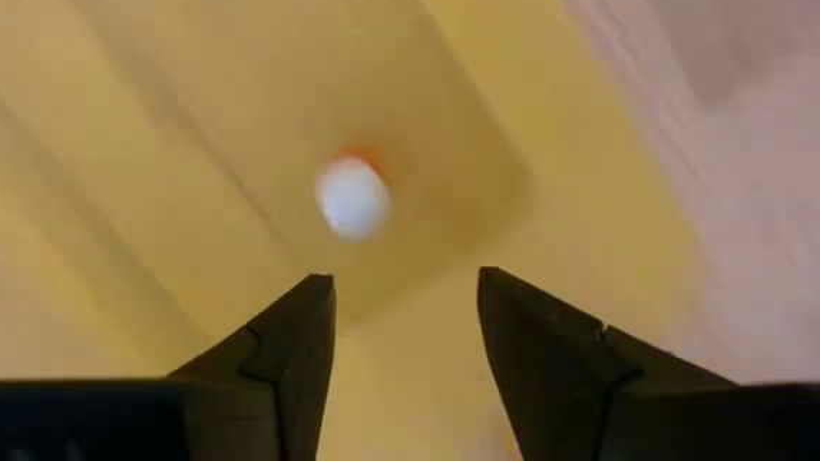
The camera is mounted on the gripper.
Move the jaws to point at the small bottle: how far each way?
left: 1.3 centimeters, up: 1.7 centimeters

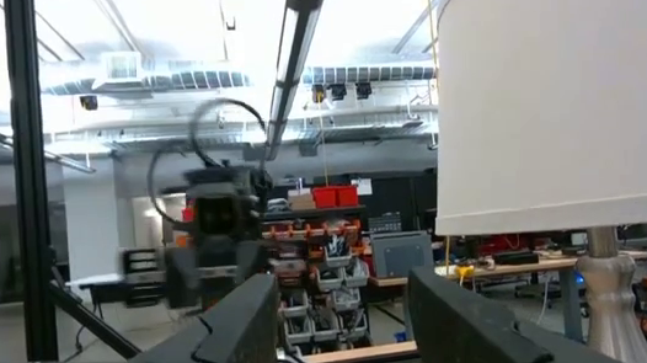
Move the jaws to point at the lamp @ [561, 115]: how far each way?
right: 14.5 centimeters, up: 2.9 centimeters

